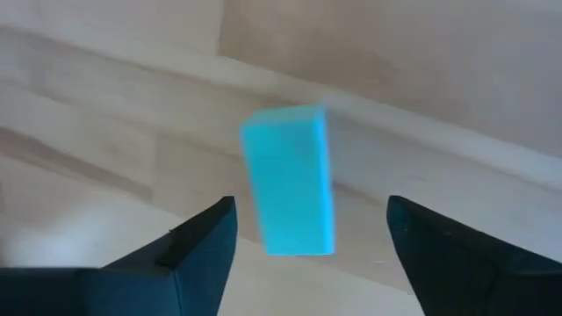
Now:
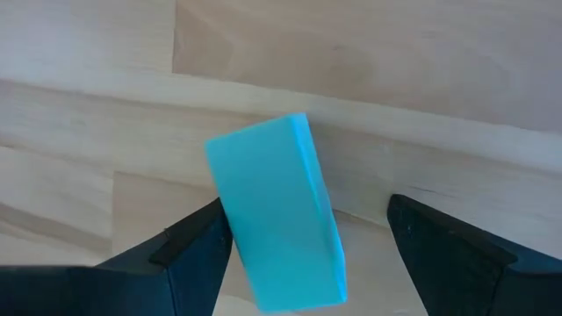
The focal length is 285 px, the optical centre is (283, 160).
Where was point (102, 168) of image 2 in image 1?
[146, 128]
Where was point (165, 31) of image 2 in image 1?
[212, 17]
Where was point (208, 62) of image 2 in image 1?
[248, 51]
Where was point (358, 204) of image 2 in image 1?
[357, 182]
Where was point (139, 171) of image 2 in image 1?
[179, 135]
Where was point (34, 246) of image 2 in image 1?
[84, 185]
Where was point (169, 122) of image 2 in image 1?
[209, 98]
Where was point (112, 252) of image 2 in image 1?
[151, 197]
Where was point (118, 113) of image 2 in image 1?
[164, 84]
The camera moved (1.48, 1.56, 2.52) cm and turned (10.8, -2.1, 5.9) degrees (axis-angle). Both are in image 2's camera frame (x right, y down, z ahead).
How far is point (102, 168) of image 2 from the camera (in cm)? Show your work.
Same point in image 1: (146, 128)
Lens distortion: small
With the camera's turn undone = (146, 128) rotated by (-10.8, 2.1, -5.9) degrees = (159, 195)
Shift in x = 159 - 102 = 57 px
Pixels from centre = 159 - 283 = -124 px
Depth = (focal length * move right - pixels from centre * move ahead) / shift = (285 * 1.48 - (-124) * 2.52) / 57 = (421.8 - (-312.48)) / 57 = 734.28 / 57 = 12.9 cm
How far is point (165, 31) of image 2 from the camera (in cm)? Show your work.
Same point in image 1: (212, 17)
Lens distortion: small
With the camera's turn undone = (212, 17) rotated by (-10.8, 2.1, -5.9) degrees = (217, 87)
Shift in y = 87 - 31 = 56 px
Pixels from centre = 87 - 160 = -73 px
Depth = (focal length * move down - pixels from centre * move ahead) / shift = (285 * 1.56 - (-73) * 2.52) / 56 = (444.6 - (-183.96)) / 56 = 628.56 / 56 = 11.2 cm
